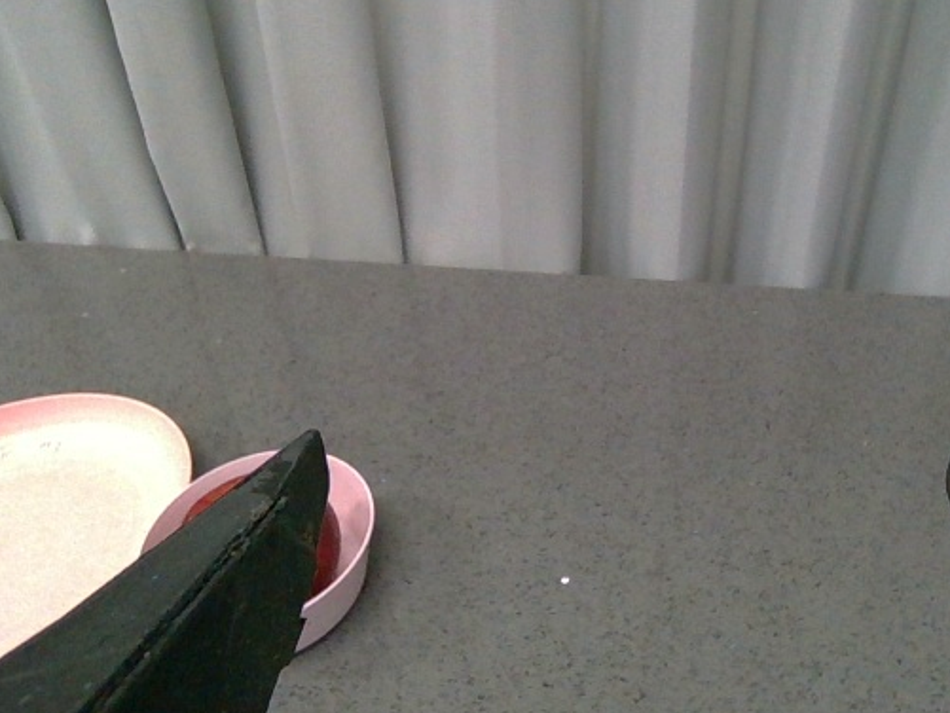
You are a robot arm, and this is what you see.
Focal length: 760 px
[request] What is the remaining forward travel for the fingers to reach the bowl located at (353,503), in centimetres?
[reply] 23.0
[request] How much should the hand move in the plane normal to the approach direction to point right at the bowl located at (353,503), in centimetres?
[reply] left: 12.7 and down: 25.4
